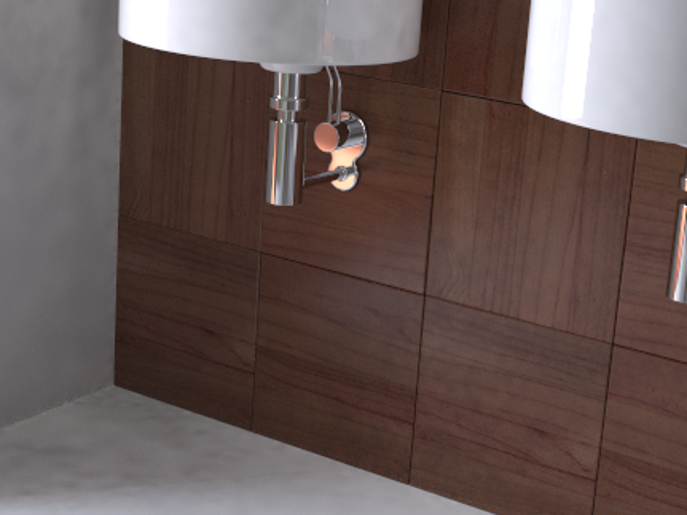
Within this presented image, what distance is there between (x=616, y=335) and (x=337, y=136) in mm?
512

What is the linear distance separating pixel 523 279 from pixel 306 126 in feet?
1.27

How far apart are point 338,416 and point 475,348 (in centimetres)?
30

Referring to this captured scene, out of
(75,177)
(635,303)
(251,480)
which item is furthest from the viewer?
(75,177)

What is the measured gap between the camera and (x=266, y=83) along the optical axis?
2.26 m

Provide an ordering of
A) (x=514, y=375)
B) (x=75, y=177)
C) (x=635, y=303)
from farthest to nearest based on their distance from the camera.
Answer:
(x=75, y=177), (x=514, y=375), (x=635, y=303)

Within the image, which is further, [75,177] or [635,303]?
[75,177]

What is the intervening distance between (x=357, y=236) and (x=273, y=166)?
0.23 metres

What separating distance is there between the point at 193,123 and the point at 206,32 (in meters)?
0.59

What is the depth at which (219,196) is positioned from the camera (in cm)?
236

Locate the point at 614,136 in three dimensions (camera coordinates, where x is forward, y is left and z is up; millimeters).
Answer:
(1934, -375, 168)

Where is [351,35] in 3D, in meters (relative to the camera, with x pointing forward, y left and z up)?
(1.80, -0.01, 0.28)

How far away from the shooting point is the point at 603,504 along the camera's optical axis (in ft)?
6.76

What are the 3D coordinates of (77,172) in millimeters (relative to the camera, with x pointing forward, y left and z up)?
(2396, 442, 142)

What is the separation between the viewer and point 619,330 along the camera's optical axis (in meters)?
1.99

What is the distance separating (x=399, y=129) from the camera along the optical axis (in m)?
2.13

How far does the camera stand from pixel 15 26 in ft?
7.27

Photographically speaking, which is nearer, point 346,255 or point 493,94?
point 493,94

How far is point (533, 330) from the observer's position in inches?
81.4

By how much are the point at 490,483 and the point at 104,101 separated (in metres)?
0.91

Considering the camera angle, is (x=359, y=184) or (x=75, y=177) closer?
(x=359, y=184)

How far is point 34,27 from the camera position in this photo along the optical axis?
2249 millimetres

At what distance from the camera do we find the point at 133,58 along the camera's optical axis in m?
2.41
